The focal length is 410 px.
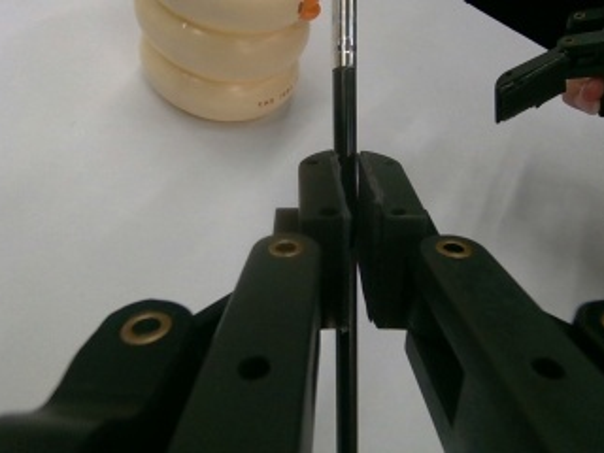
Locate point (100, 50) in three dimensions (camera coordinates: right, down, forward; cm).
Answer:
(-13.5, -11.9, 28.1)

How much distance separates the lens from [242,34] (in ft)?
0.713

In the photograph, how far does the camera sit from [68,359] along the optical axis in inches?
7.16

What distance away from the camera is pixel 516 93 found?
19.8cm

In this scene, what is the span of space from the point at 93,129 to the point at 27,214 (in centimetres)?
6.4

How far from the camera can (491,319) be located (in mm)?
60

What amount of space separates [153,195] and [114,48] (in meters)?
0.125

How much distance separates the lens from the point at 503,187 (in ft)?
0.988

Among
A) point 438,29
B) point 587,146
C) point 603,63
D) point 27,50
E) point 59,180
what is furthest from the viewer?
point 438,29

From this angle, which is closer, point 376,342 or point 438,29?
point 376,342

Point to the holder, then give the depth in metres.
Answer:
[227,57], 0.226 metres

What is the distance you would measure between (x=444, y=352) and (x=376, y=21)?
1.214ft

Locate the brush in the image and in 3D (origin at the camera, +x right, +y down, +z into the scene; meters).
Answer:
[344,97], at (0.013, -0.038, 0.120)

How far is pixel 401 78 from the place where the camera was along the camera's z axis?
339 millimetres

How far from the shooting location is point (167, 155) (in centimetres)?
24.8

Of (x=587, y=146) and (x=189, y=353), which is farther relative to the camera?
(x=587, y=146)

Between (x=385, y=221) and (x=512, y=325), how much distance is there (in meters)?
0.033

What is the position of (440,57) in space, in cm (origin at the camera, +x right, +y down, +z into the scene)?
(12.8, -15.6, 37.1)

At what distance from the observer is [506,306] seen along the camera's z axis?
63 millimetres
